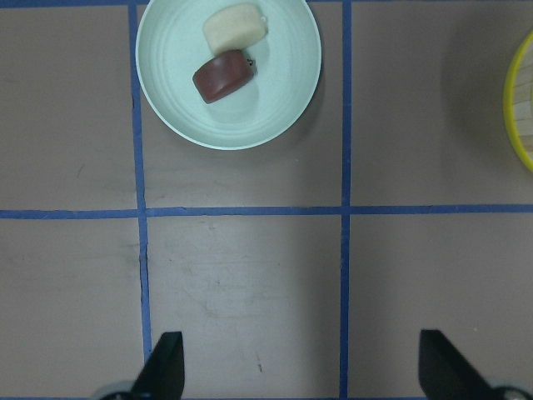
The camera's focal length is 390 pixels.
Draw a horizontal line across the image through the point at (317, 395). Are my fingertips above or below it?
above
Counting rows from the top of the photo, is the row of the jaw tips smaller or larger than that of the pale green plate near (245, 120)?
larger
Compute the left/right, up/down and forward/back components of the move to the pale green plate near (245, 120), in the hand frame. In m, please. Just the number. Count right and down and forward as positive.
-0.040, -0.120, 0.296
